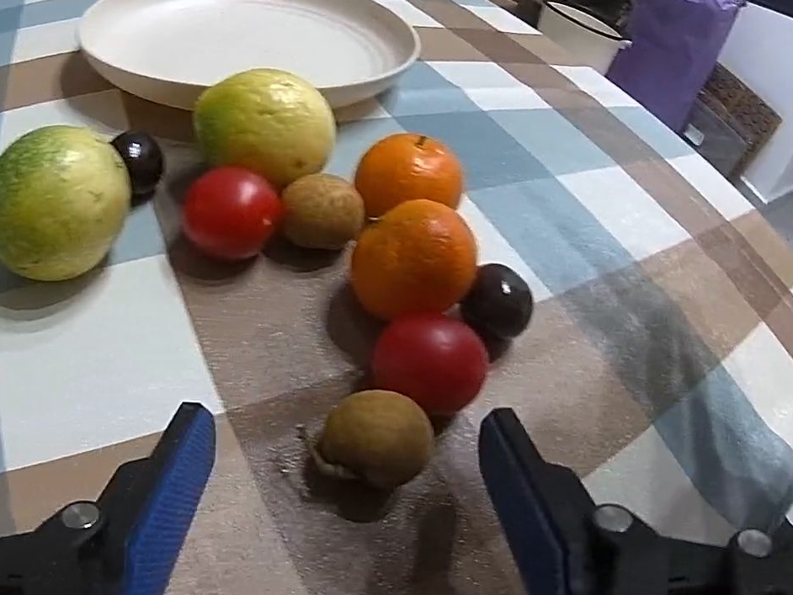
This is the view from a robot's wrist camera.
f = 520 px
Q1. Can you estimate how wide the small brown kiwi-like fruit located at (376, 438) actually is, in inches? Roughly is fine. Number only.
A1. 1

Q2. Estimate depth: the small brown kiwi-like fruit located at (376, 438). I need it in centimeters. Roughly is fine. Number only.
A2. 12

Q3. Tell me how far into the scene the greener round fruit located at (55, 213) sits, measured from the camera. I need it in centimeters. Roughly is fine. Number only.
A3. 13

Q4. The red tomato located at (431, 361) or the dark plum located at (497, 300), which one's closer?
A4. red tomato

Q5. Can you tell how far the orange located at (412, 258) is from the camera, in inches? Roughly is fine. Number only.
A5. 6

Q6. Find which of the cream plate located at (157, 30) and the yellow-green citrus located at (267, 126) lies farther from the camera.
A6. cream plate

